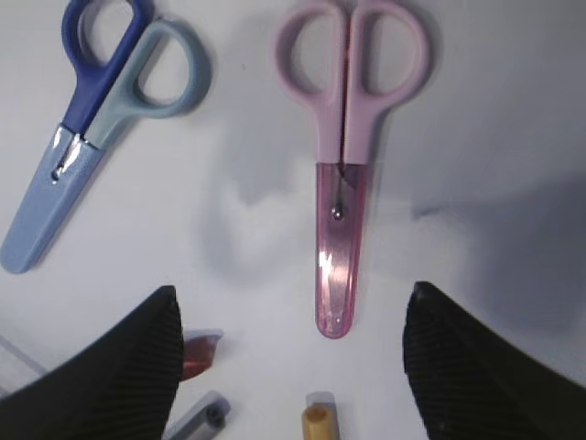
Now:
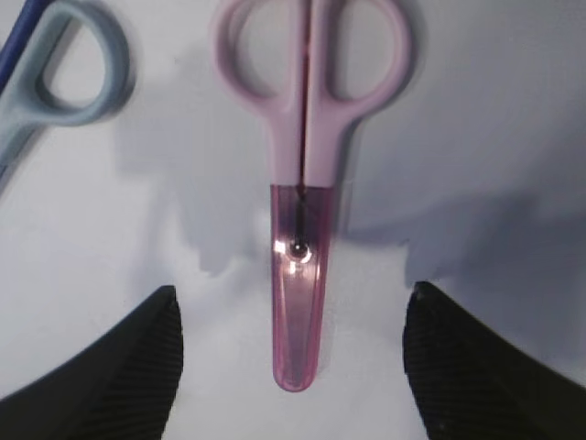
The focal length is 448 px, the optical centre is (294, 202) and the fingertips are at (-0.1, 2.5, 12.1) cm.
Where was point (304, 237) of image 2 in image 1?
[343, 206]
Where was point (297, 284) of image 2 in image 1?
[336, 246]
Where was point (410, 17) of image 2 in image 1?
[429, 30]
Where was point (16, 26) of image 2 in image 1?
[124, 39]
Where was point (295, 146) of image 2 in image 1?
[336, 131]
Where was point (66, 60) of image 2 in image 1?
[157, 66]
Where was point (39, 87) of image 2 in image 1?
[136, 88]
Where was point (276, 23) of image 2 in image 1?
[322, 35]
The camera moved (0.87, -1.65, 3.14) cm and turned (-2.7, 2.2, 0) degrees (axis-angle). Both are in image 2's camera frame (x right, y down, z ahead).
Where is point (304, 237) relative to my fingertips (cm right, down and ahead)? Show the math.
In image 1: (343, 206)
Lens distortion: small
Corrected for the turn = (343, 206) rotated by (2.7, -2.2, 0) degrees = (326, 185)
Parallax in y = 185 - 237 = -52 px
Pixels from centre = 185 - 202 = -17 px
Depth = (focal length * move down - pixels from centre * move ahead) / parallax = (448 * (-1.65) - (-17) * 3.14) / (-52) = (-739.2 - (-53.38)) / (-52) = -685.82 / (-52) = 13.2 cm
Right of the camera = (x - centre x) * depth / focal length = (304 - 294) * 13.2 / 448 = 0.3 cm
Down from the camera = (y - centre y) * depth / focal length = (237 - 202) * 13.2 / 448 = 1.0 cm
From the fingertips = (right, down, depth) - fingertips = (0.3, 1.0, 13.2) - (-0.1, 2.5, 12.1) = (0.4, -1.5, 1.1) cm
Between the fingers? no
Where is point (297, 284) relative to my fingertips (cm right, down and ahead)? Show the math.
In image 1: (336, 246)
Lens distortion: small
Corrected for the turn = (336, 246) rotated by (2.7, -2.2, 0) degrees = (319, 225)
Parallax in y = 225 - 284 = -59 px
Pixels from centre = 225 - 202 = 23 px
Depth = (focal length * move down - pixels from centre * move ahead) / parallax = (448 * (-1.65) - 23 * 3.14) / (-59) = (-739.2 - 72.22) / (-59) = -811.42 / (-59) = 13.8 cm
Right of the camera = (x - centre x) * depth / focal length = (297 - 294) * 13.8 / 448 = 0.1 cm
Down from the camera = (y - centre y) * depth / focal length = (284 - 202) * 13.8 / 448 = 2.5 cm
From the fingertips = (right, down, depth) - fingertips = (0.1, 2.5, 13.8) - (-0.1, 2.5, 12.1) = (0.2, 0.0, 1.7) cm
Between the fingers? maybe
